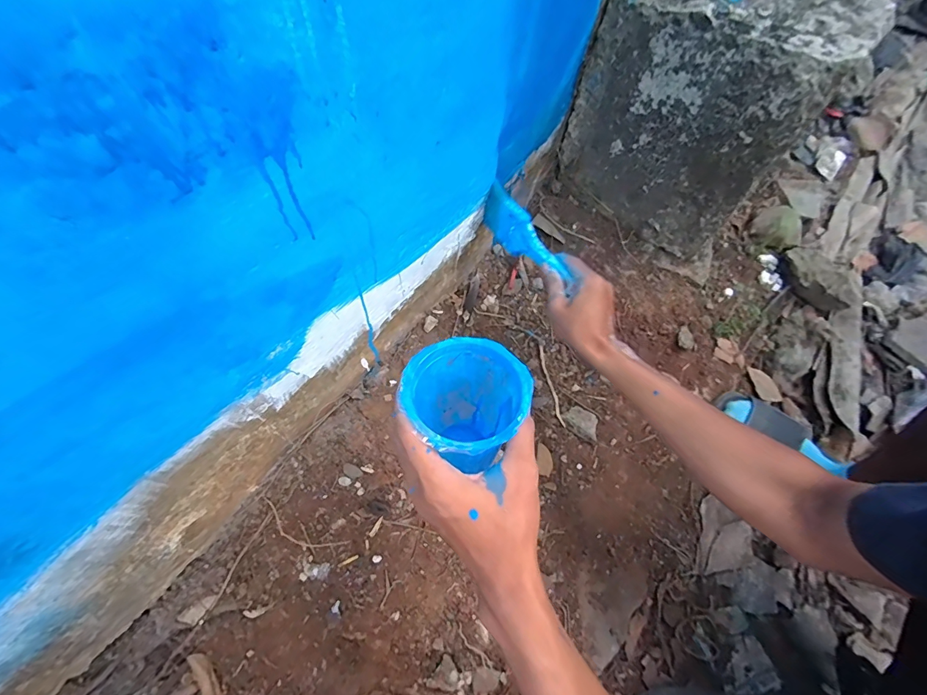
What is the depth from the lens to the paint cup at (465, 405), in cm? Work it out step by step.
Edge pixels: (409, 359), (517, 432)
True size across the line of sight ≈ 11.0 cm
Size in pixels = sqrt((517 - 409)^2 + (432 - 359)^2) = 130 px
Focal length ≈ 420 px
Distance from the camera = focal length * true size / size in pixels = 420 * 11.0 / 130 = 35.5 cm
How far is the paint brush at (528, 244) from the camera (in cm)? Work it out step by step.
Edge pixels: (486, 201), (574, 293)
True size across the line of sight ≈ 16.9 cm
Size in pixels = sqrt((574 - 486)^2 + (293 - 201)^2) = 127 px
Distance from the camera = focal length * true size / size in pixels = 420 * 16.9 / 127 = 55.9 cm
